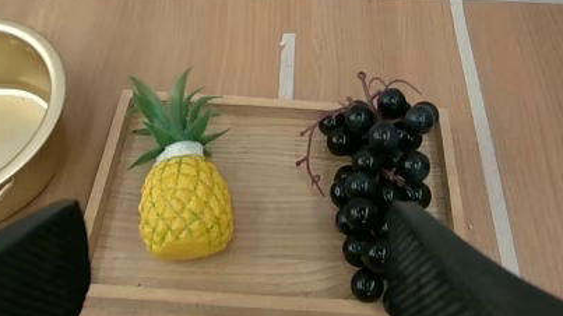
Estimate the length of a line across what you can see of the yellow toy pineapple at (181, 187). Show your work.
Physical size ≈ 12.3 cm
Opposite edges: (173, 85), (188, 260)
Size in the image = √((188 - 173)² + (260 - 85)²) = 176 px
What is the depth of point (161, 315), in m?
0.350
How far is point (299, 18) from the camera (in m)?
0.517
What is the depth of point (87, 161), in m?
0.418
